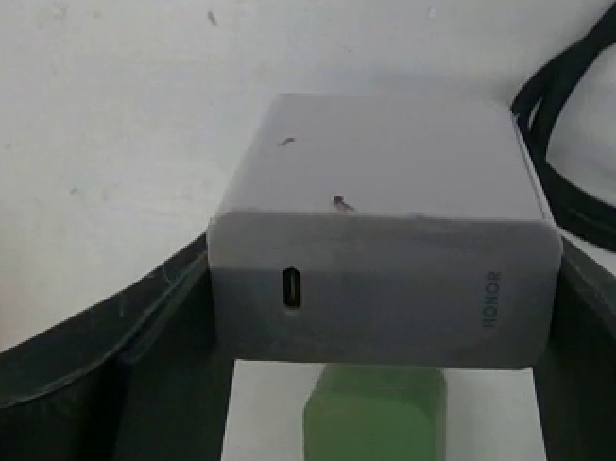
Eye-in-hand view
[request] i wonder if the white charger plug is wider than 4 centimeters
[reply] yes
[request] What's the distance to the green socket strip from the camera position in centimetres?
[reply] 24.6 centimeters
